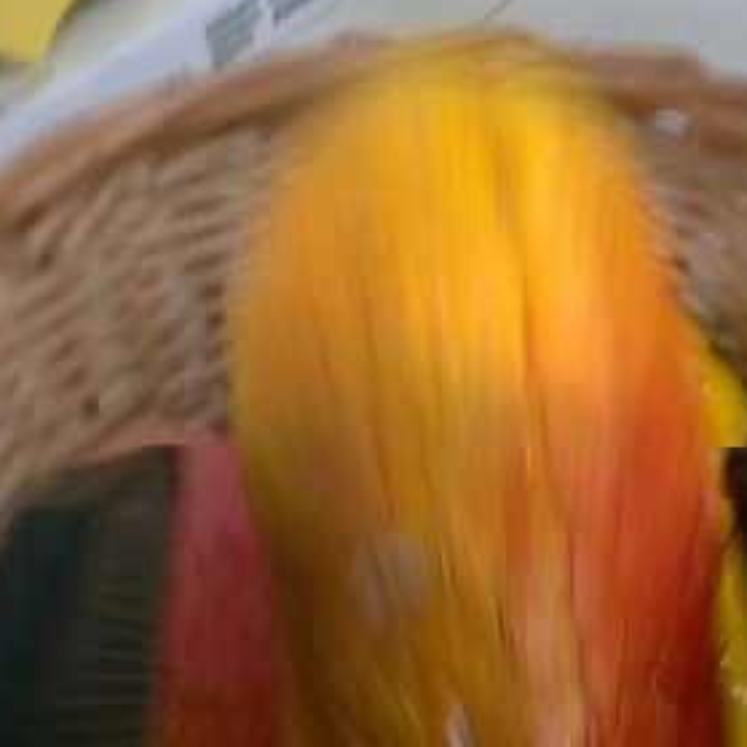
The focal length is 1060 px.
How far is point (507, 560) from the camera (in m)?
0.08
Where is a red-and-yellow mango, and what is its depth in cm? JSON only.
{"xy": [461, 542], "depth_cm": 8.3}
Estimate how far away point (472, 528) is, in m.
0.08
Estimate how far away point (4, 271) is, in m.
0.18
